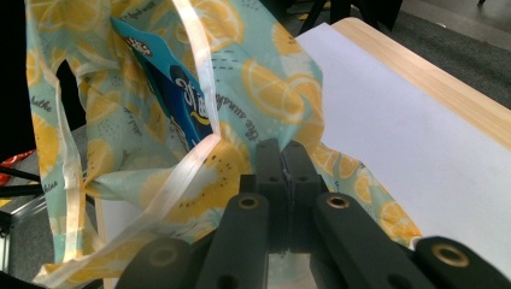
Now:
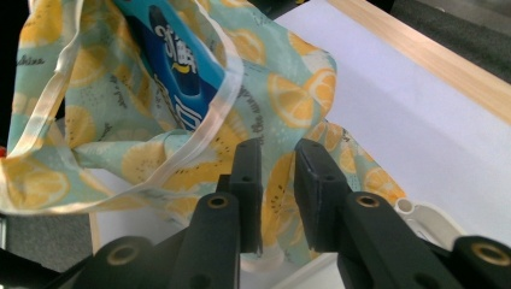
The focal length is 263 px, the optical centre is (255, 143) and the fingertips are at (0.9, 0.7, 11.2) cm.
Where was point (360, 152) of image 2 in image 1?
[375, 182]
